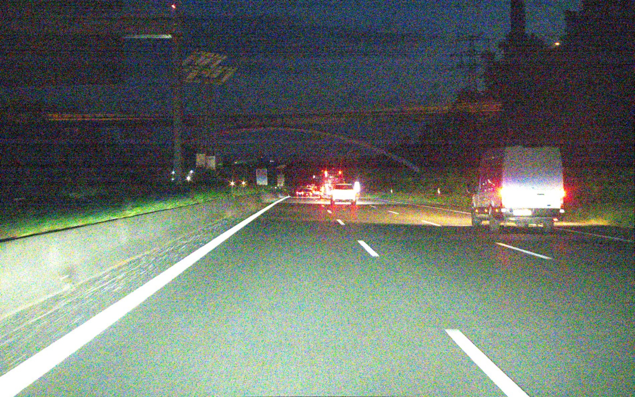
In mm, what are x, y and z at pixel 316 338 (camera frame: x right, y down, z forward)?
(8, 1386, 11010)

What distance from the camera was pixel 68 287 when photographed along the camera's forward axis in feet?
49.4

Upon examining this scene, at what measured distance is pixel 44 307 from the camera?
13.3 meters

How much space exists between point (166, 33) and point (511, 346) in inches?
1304

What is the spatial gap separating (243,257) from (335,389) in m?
14.1

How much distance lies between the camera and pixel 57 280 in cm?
1481

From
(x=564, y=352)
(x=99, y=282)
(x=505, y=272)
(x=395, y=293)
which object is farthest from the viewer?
(x=505, y=272)

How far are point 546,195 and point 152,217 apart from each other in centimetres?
1374

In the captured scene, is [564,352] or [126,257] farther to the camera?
[126,257]

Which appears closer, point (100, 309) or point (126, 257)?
point (100, 309)

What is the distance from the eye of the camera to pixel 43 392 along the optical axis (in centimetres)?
809

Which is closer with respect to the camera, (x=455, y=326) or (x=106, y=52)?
(x=455, y=326)

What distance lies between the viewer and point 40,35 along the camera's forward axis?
42.3 metres

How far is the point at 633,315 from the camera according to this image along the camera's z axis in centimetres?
1310

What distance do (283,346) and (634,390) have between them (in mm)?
3287

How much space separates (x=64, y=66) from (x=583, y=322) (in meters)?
34.0

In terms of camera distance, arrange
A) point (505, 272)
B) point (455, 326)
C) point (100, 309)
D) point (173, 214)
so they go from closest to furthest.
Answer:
point (455, 326)
point (100, 309)
point (505, 272)
point (173, 214)

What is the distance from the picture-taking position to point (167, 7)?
41.7 metres

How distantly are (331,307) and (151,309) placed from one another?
2146 mm

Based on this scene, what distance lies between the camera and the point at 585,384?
8574 millimetres

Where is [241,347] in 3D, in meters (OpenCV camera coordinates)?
(-0.68, 1.39, 10.38)

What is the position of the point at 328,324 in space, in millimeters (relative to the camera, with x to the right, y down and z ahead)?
(143, 1357, 11961)

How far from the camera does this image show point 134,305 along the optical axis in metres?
13.7
